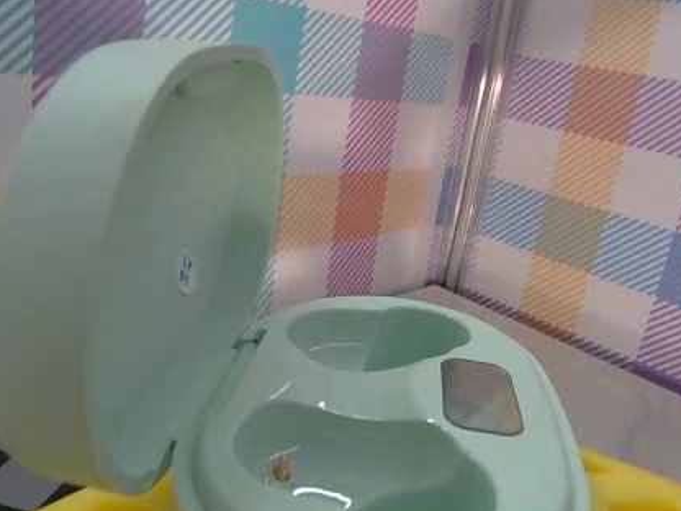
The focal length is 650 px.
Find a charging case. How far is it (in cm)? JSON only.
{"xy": [372, 456], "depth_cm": 6.4}
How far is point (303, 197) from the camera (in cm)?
73.4
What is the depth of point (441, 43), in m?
0.841
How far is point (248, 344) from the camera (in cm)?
7.8
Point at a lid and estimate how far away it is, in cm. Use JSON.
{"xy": [189, 125], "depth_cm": 7.3}
